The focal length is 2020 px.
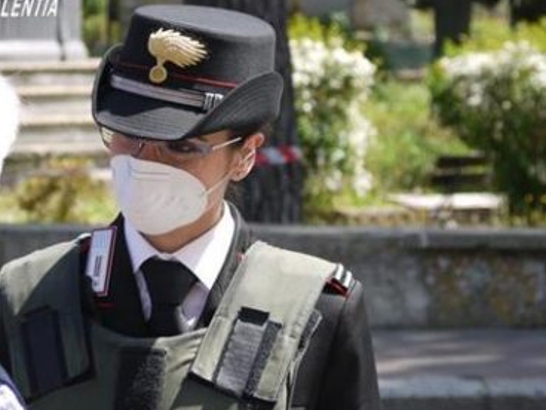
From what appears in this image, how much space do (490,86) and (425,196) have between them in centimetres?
377

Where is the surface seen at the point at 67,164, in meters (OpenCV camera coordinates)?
(-1.34, -0.27, 13.15)

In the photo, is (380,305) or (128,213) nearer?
(128,213)

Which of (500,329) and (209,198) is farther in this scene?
(500,329)

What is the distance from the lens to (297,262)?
316cm

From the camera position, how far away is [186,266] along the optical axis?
320 centimetres

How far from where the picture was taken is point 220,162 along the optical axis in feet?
10.8

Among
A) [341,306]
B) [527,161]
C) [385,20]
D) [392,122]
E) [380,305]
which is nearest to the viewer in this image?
[341,306]

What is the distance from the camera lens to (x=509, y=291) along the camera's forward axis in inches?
413

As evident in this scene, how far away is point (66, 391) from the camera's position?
3.05 metres

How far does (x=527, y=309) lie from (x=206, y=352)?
7620mm

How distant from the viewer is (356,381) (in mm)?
3132

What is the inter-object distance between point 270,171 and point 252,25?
8.14 m

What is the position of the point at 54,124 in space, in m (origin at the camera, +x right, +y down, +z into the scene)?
(-1.66, -0.61, 15.33)

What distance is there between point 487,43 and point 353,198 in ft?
5.72

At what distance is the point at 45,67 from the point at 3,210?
3.09 meters

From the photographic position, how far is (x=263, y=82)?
3268mm

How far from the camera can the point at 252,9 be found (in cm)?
1119

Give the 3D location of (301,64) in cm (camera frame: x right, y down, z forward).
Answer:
(20, -98, 1413)

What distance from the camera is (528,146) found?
1339cm

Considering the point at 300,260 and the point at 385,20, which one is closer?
the point at 300,260

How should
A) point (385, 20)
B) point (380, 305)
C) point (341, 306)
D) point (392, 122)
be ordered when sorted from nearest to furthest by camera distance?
point (341, 306) < point (380, 305) < point (392, 122) < point (385, 20)

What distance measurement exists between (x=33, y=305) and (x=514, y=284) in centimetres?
751
